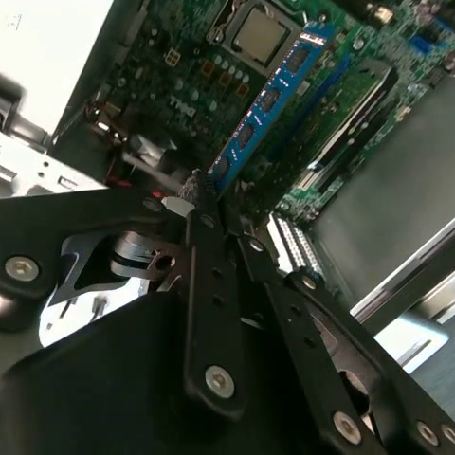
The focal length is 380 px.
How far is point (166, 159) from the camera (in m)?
0.26
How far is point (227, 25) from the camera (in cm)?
30.6
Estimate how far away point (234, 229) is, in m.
0.14
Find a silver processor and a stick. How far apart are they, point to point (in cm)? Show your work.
Silver processor: at (259, 32), depth ~ 30.7 cm
Stick: at (263, 105), depth ~ 15.3 cm
Gap across the image ~ 11.3 cm
Depth gap = 30.7 - 15.3 = 15.4 cm
Straight-line distance = sqrt(gap across the image**2 + depth gap**2) = sqrt(11.3**2 + 15.4**2) = 19.1 cm
